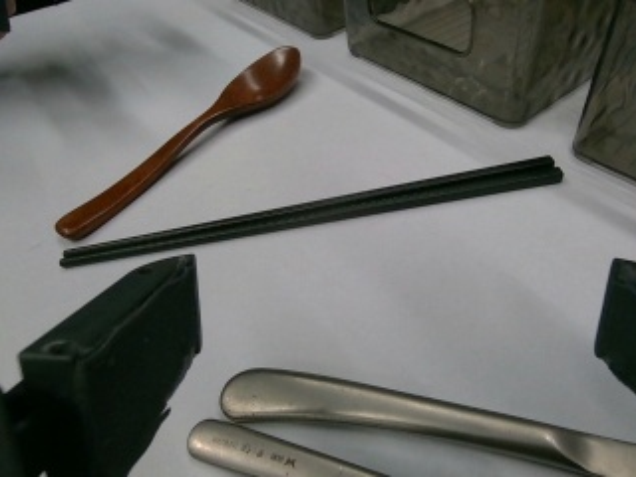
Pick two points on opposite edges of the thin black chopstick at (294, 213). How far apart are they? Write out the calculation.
Actual size ≈ 23.8 cm
Opposite edges: (65, 254), (556, 168)
Apparent size = √((556 − 65)² + (254 − 168)²) = 498 px
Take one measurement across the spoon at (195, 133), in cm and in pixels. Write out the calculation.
Actual size ≈ 17.4 cm
Opposite edges: (61, 234), (298, 57)
Apparent size = √((298 − 61)² + (234 − 57)²) = 296 px
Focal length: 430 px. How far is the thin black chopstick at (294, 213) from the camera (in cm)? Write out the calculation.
Depth = focal length × actual size ÷ apparent size = 430 × 23.8 ÷ 498 = 20.6 cm
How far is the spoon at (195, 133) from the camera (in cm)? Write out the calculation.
Depth = focal length × actual size ÷ apparent size = 430 × 17.4 ÷ 296 = 25.3 cm
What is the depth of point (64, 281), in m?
0.197
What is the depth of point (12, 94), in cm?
33.5
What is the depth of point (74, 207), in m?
0.232
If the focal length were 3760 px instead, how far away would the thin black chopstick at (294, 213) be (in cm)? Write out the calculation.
Depth = focal length × actual size ÷ apparent size = 3760 × 23.8 ÷ 498 = 179.7 cm
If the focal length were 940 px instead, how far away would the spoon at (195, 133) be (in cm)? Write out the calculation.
Depth = focal length × actual size ÷ apparent size = 940 × 17.4 ÷ 296 = 55.3 cm
